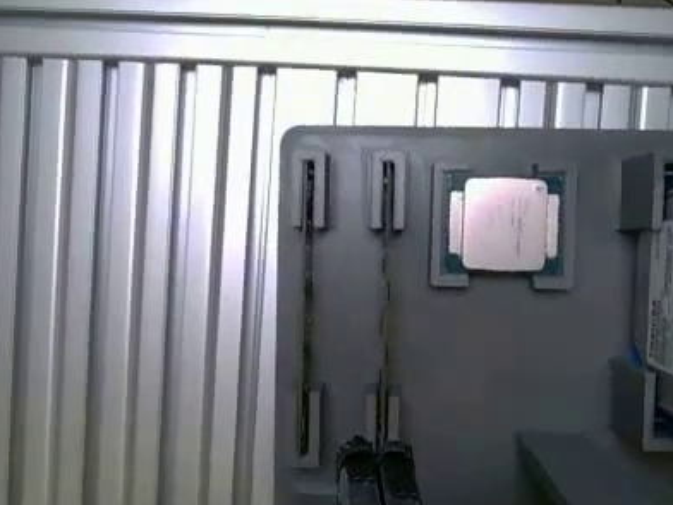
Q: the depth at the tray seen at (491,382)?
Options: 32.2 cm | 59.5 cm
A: 32.2 cm
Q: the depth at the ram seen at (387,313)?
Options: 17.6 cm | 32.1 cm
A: 32.1 cm
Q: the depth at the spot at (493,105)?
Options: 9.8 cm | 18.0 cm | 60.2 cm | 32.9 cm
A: 32.9 cm
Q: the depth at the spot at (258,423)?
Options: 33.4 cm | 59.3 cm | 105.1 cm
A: 33.4 cm
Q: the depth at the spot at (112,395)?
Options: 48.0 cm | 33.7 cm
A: 33.7 cm
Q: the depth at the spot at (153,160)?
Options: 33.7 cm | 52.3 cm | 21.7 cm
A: 33.7 cm
